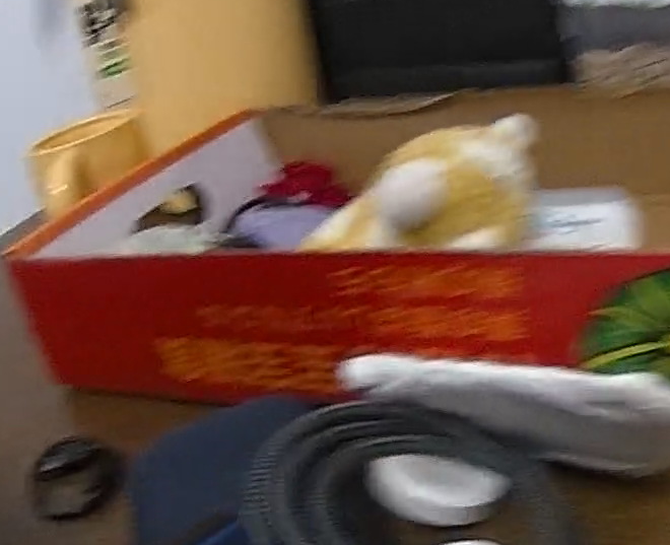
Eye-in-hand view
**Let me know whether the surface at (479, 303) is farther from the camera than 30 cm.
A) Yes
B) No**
B

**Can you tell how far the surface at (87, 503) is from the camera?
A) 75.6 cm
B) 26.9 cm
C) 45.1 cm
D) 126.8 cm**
B

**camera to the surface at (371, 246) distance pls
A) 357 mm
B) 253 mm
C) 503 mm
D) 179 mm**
B

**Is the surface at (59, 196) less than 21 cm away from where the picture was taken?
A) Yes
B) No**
B

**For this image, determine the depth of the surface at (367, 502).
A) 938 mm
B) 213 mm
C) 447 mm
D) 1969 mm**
B

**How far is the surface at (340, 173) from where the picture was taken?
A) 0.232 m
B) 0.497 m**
B

